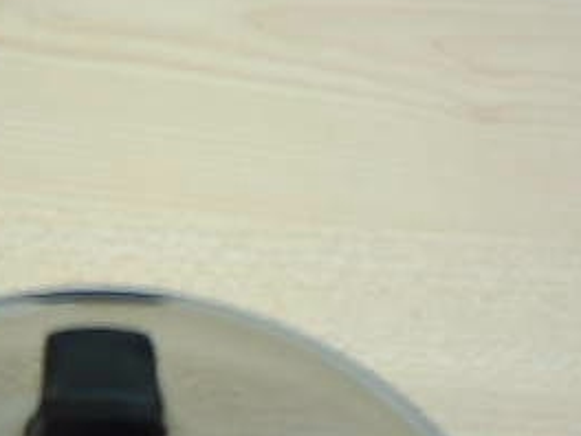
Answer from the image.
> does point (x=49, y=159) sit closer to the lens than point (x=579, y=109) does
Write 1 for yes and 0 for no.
1
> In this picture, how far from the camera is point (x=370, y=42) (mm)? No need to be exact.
267
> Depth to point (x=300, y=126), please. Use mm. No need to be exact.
230
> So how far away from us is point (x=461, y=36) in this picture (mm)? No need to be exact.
280
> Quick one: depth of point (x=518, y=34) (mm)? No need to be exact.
287
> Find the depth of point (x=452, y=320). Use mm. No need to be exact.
187
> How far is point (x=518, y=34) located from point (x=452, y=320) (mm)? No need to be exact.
126
